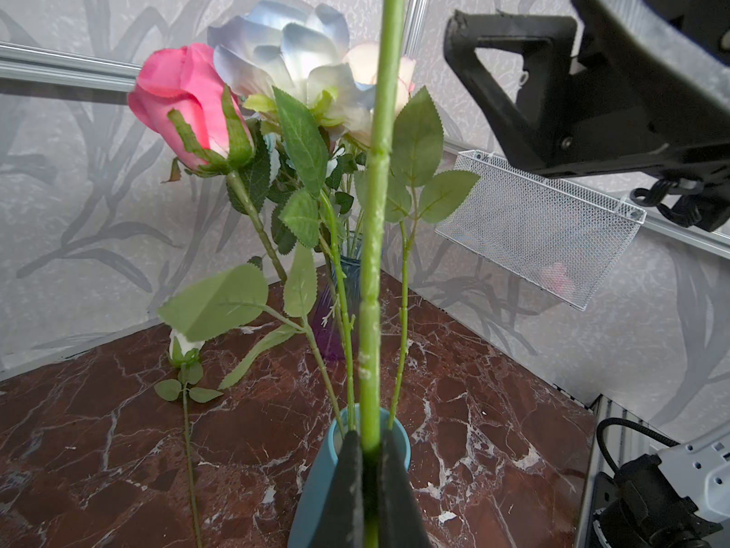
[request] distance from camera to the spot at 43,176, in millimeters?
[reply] 419 millimeters
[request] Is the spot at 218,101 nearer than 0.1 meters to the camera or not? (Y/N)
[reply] N
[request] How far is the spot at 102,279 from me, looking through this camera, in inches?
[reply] 21 inches
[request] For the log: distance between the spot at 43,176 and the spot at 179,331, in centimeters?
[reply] 48 centimeters
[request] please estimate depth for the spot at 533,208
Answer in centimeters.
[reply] 61 centimeters
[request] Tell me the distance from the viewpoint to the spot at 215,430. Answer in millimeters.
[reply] 456 millimeters
